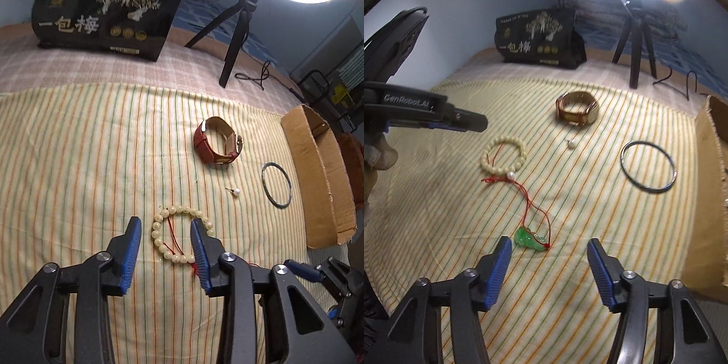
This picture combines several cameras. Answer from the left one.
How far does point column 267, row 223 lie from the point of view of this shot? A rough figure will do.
22 centimetres
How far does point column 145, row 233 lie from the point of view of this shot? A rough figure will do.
16 centimetres
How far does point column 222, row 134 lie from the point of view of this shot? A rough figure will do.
23 centimetres
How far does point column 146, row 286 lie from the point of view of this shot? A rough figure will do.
14 centimetres
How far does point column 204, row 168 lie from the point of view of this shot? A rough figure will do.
20 centimetres
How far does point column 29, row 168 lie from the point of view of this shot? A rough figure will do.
13 centimetres
